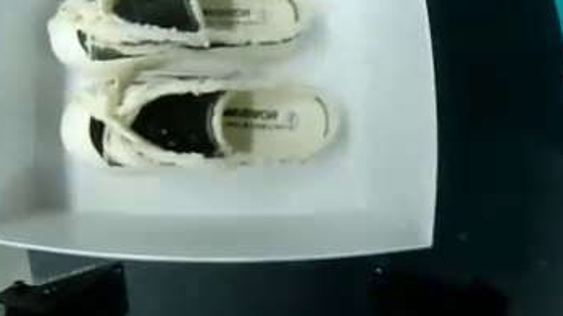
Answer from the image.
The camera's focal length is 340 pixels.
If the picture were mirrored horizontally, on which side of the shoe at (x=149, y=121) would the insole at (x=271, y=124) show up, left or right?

left

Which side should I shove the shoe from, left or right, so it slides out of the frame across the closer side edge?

right

